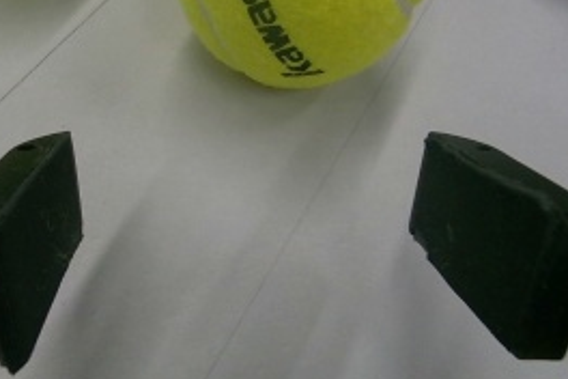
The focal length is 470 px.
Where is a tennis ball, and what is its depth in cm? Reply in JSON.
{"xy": [297, 9], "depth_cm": 10.2}
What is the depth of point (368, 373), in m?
0.111
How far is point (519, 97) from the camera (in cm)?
15.1
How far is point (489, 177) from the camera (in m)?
0.083
